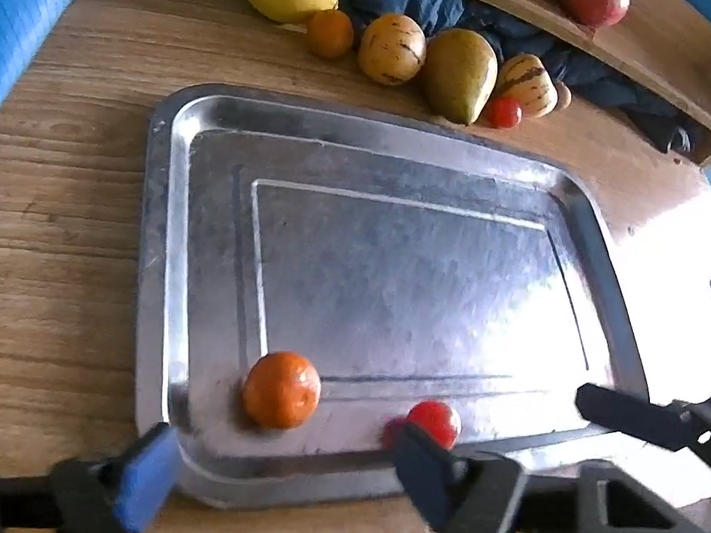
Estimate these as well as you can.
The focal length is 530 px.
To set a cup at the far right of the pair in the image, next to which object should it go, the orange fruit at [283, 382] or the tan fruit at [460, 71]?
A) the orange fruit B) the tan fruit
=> B
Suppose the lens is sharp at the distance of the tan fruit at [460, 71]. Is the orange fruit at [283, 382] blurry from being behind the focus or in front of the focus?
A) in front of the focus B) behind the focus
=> A
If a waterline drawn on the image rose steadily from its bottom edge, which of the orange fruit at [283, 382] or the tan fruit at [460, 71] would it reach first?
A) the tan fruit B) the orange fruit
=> B
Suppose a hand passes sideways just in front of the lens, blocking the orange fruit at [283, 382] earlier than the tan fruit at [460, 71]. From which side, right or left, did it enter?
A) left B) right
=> A
